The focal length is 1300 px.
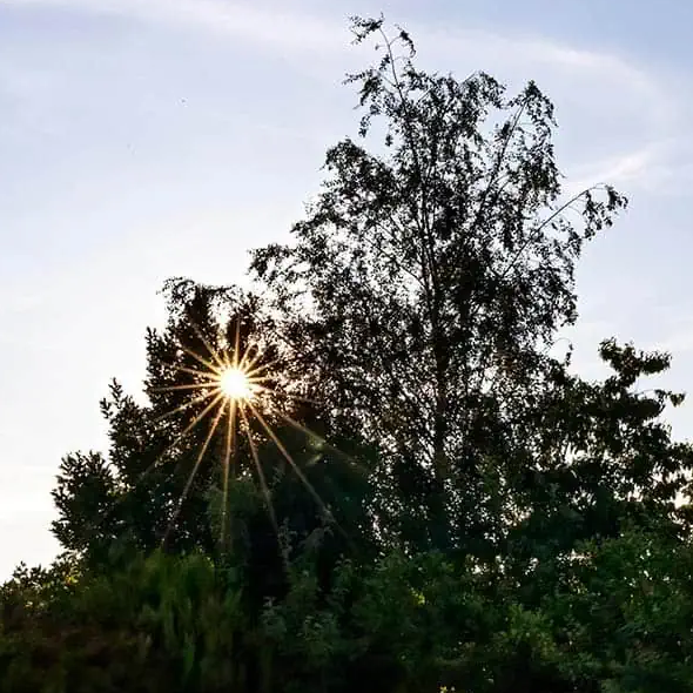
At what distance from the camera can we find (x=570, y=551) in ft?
40.6

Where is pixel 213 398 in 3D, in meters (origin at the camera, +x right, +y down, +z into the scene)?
(-2.33, 0.91, 22.67)

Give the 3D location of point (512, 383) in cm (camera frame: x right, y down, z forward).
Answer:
(347, 77, 2704)

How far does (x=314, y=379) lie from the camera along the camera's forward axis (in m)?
27.0

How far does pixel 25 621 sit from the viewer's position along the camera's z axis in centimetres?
924

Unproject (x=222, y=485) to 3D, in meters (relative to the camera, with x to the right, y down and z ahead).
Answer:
(-1.10, 1.23, 11.45)

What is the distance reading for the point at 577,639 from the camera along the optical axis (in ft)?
34.4

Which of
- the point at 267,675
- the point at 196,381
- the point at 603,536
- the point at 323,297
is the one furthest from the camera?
the point at 323,297

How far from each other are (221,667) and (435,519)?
188 inches

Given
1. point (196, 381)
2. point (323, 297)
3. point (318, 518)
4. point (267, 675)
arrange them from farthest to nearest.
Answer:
point (323, 297) > point (196, 381) > point (318, 518) > point (267, 675)

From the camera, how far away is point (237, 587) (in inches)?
410

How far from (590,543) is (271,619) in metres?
3.31

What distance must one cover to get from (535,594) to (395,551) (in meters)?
2.01

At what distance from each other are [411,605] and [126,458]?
7313 millimetres

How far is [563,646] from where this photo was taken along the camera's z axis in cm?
1053

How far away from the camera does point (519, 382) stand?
88.7ft

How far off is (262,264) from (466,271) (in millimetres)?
4468

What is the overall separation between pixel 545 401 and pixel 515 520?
14.3 meters

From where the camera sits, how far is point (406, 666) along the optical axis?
31.9 feet

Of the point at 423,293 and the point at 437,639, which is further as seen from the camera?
the point at 423,293

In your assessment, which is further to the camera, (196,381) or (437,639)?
(196,381)

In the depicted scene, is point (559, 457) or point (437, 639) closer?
point (437, 639)

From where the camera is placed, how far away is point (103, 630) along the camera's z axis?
912cm
